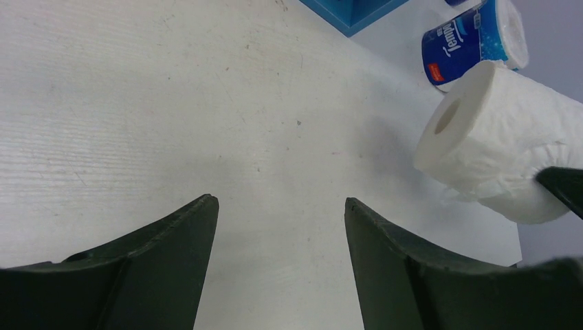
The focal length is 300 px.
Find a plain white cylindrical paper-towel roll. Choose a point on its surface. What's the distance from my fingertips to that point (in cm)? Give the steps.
Where the fingertips would meet: at (279, 202), depth ≈ 14.9 cm
Plain white cylindrical paper-towel roll: at (502, 132), depth ≈ 21.7 cm
Ahead = object depth − fingertip depth = 21.7 − 14.9 = 6.8 cm
Right of the fingertips ≈ 16.2 cm
Down from the fingertips ≈ -4.4 cm
Total distance = √(ahead² + right² + down²) = √(6.8² + 16.2² + (-4.4)²) = 18.1 cm
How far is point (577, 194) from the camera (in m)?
0.208
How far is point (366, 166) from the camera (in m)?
0.351
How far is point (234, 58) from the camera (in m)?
0.263
